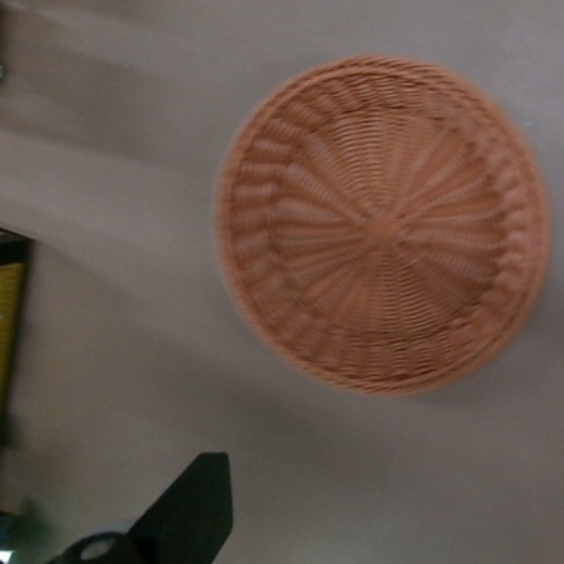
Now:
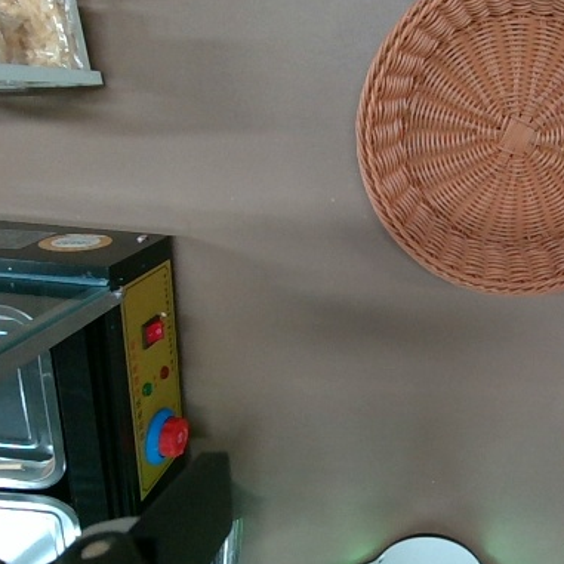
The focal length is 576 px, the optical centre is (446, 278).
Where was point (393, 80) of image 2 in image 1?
[267, 145]
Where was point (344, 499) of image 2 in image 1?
hidden
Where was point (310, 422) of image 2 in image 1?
[128, 463]
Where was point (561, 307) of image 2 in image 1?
[404, 411]
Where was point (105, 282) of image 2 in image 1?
out of view
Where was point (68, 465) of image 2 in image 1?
out of view
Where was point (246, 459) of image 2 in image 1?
[55, 485]
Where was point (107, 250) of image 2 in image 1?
out of view
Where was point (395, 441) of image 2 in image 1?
hidden
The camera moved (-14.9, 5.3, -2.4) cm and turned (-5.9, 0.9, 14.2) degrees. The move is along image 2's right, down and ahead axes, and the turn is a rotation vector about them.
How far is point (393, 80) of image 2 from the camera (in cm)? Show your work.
Match in image 1: (267, 145)
Lens distortion: small
Without the rotation = (267, 145) rotated by (5.9, -0.9, -14.2) degrees = (217, 132)
Shift in x = 217 - 393 = -176 px
Pixels from centre = 217 - 446 = -229 px
Depth = (focal length * move right - pixels from centre * move ahead) / shift = (576 * (-14.9) - (-229) * (-2.4)) / (-176) = (-8582.4 - 549.6) / (-176) = -9132 / (-176) = 51.9 cm
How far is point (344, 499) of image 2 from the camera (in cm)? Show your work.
Match in image 1: hidden, so can't triangulate
Depth: about 70.3 cm
